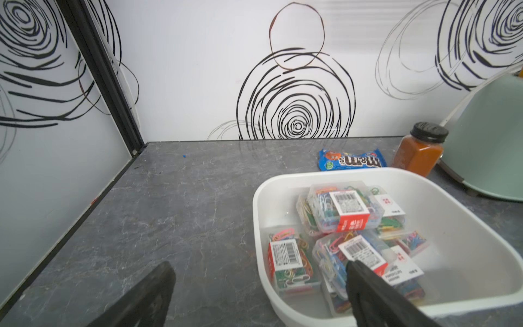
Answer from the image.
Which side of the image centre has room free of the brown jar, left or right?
left
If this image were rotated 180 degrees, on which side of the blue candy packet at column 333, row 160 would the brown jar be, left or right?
left
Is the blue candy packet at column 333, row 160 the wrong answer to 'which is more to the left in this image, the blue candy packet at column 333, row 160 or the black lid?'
no
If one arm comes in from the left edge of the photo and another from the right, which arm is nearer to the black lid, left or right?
right
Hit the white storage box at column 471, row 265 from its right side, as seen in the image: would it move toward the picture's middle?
yes
